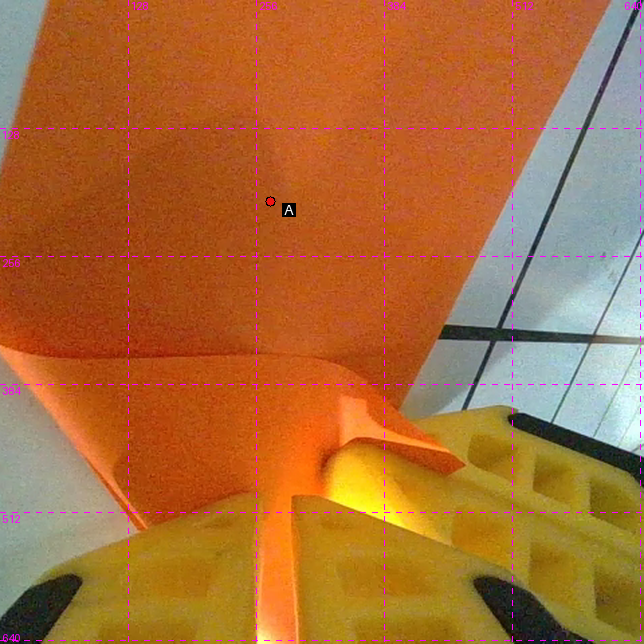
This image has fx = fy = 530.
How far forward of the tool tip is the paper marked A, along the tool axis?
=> About 0.3 in along the axis.
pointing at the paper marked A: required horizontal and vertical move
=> 0.0 in to the left and 2.1 in up.
